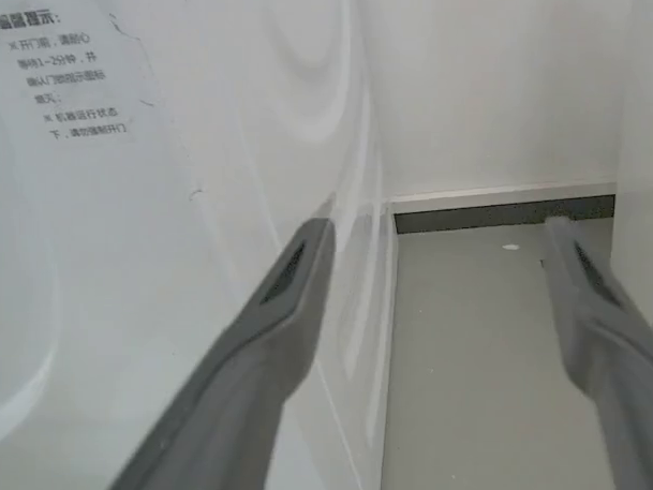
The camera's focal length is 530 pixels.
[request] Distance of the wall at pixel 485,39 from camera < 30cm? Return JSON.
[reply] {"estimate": false}
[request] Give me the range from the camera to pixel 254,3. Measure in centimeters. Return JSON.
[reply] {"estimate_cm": 29.5}
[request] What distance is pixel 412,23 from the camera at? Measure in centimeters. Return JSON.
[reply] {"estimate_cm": 66.0}
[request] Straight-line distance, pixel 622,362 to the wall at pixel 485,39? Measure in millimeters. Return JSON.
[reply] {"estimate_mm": 667}
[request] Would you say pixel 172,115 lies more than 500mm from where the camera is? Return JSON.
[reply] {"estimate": false}
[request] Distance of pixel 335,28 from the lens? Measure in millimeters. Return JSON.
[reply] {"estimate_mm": 497}
